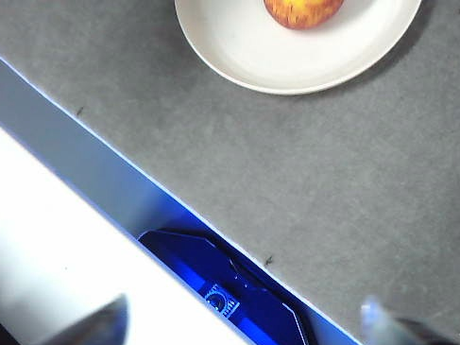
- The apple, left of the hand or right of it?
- Right.
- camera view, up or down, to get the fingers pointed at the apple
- Up.
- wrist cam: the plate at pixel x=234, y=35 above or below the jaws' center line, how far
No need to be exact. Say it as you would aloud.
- Up: ninety-two millimetres.
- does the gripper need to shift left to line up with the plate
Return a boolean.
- True
